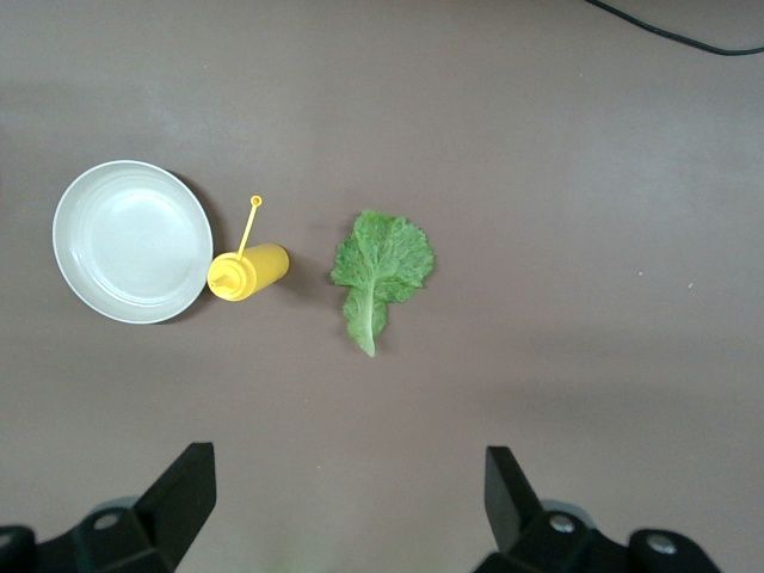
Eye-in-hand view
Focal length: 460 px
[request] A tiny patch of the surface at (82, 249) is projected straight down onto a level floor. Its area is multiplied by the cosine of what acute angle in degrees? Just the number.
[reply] 25
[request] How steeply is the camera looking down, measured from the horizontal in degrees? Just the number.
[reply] 80
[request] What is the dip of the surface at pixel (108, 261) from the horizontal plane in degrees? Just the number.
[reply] 2
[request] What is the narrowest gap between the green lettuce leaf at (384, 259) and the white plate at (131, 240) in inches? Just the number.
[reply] 5.9
